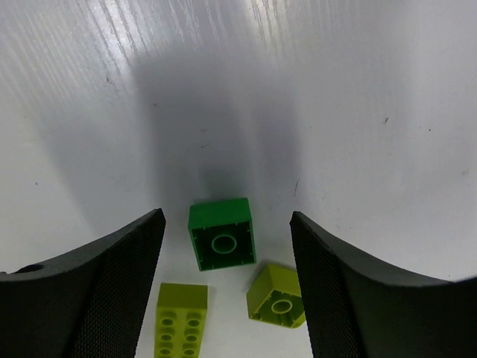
Is the small yellow-green brick @ (277, 302) right or left of the gripper's fingertips from this viewpoint? Return JSON. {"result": "right"}
Which way across the photo must the long yellow-green brick @ (180, 321) be dragged so that it reaches the small yellow-green brick @ (277, 302)? Answer right or left. Return JSON. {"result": "right"}
How must the dark green brick @ (221, 242) translate in the camera frame (left/right, up/down, forward/back) to arrive where the long yellow-green brick @ (180, 321) is? (Unit: centimetres) Count right and up and forward as positive. Return JSON. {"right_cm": -2.8, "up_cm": -5.7, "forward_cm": 3.1}
In this photo, which way must the dark green brick @ (221, 242) travel vertically to reach the small yellow-green brick @ (277, 302): up or down? Return JSON. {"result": "down"}
